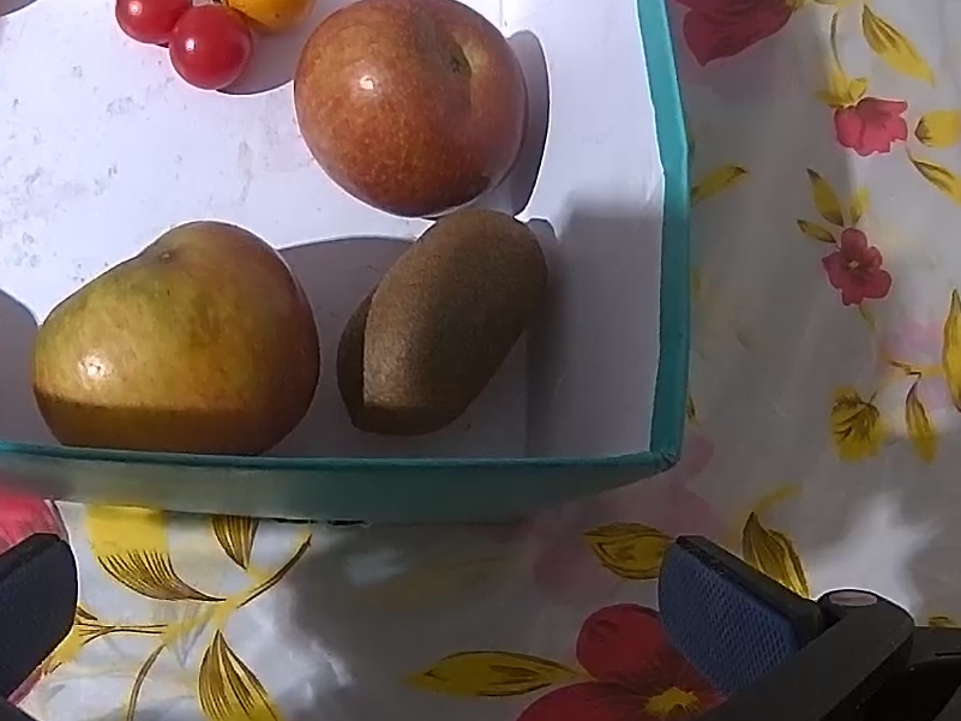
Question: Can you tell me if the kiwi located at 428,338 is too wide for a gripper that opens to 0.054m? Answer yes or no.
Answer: no

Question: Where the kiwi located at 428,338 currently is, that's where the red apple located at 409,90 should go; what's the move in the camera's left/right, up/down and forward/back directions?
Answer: 0.004m to the right, 0.065m down, 0.013m back

